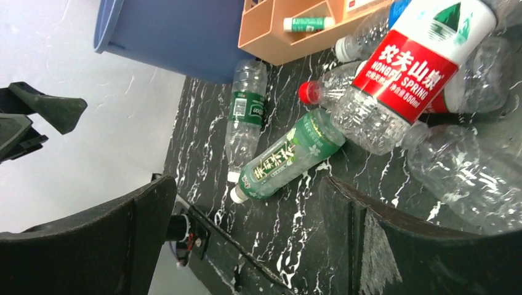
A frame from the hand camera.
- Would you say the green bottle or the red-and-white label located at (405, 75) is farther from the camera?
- The green bottle
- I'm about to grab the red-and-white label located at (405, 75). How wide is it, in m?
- Roughly 0.058 meters
